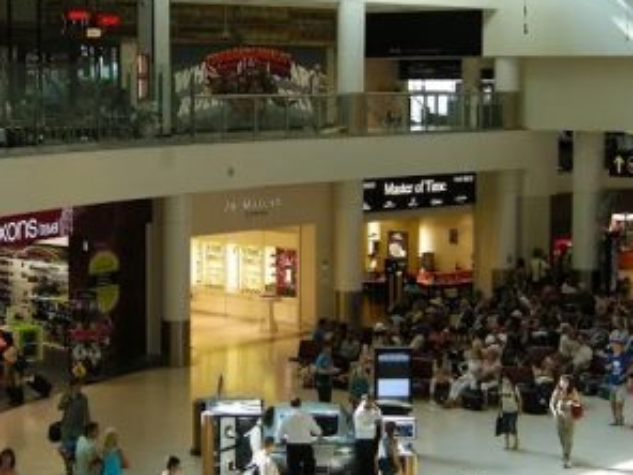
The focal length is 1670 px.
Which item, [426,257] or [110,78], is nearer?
[110,78]

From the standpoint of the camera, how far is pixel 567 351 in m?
26.2

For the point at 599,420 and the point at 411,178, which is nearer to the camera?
the point at 599,420

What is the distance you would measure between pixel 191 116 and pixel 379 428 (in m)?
9.47

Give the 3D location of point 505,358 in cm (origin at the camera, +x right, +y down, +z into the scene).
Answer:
(290, 185, 2560)

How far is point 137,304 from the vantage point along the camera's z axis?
29200mm

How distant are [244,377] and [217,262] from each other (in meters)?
8.14

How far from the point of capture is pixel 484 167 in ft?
110

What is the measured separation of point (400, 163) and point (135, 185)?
7619 mm

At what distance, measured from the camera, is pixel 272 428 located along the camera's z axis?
19265mm

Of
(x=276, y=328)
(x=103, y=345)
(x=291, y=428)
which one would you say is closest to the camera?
(x=291, y=428)

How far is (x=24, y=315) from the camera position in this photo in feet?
95.2

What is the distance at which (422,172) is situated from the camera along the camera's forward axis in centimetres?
3178

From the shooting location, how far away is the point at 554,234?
38670mm

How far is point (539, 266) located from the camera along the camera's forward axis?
118ft

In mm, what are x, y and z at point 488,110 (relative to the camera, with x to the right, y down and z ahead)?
(3487, -2578, 33989)

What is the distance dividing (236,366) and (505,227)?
904 centimetres

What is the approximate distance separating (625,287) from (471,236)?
3.53 meters

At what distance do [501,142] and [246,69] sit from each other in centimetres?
536

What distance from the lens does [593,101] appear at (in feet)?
112

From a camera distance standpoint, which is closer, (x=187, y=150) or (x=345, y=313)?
(x=187, y=150)

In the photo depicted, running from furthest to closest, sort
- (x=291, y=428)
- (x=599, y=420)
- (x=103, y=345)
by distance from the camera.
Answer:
1. (x=103, y=345)
2. (x=599, y=420)
3. (x=291, y=428)

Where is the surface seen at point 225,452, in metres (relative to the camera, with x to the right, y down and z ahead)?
(-0.97, 2.30, 17.73)
